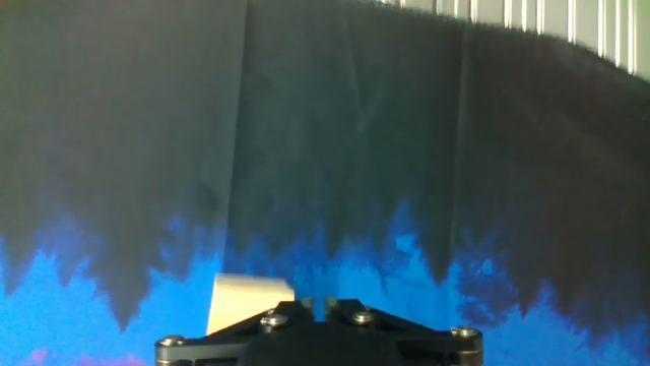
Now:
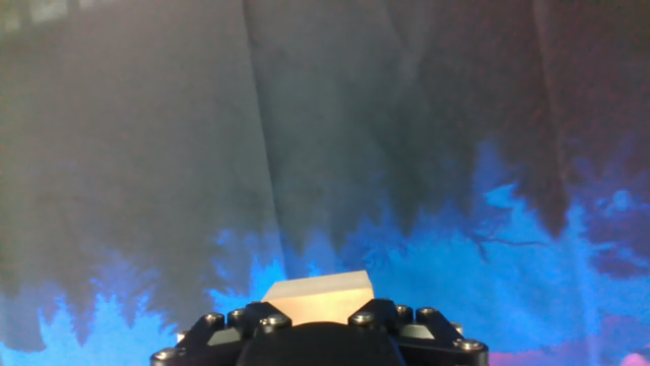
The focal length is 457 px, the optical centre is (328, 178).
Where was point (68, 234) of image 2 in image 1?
[25, 188]
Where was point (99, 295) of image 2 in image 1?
[39, 252]
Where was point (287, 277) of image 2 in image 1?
[223, 271]
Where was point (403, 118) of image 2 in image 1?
[349, 164]
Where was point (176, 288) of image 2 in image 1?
[118, 260]
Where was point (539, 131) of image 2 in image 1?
[443, 201]
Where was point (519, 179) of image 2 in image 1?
[421, 233]
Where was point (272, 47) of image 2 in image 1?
[259, 78]
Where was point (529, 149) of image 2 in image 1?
[433, 213]
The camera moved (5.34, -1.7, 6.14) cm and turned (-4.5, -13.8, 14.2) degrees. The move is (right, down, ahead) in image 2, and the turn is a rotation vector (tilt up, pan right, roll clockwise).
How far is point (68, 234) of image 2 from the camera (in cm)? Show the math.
In image 1: (25, 188)
Lens distortion: small
Without the rotation = (25, 188) rotated by (4.5, 13.8, -14.2) degrees = (170, 206)
Parallax in x = 170 - 68 = 102 px
Pixels from centre = 170 - 328 = -158 px
Depth = (focal length · move right - pixels from centre · move ahead) / parallax = (457 · 5.34 - (-158) · 6.14) / 102 = (2440.38 - (-970.12)) / 102 = 3410.5 / 102 = 33.4 cm
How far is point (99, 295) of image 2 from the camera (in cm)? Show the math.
In image 1: (39, 252)
Lens distortion: small
Without the rotation = (39, 252) rotated by (4.5, 13.8, -14.2) degrees = (195, 258)
Parallax in x = 195 - 99 = 96 px
Pixels from centre = 195 - 328 = -133 px
Depth = (focal length · move right - pixels from centre · move ahead) / parallax = (457 · 5.34 - (-133) · 6.14) / 96 = (2440.38 - (-816.62)) / 96 = 3257 / 96 = 33.9 cm
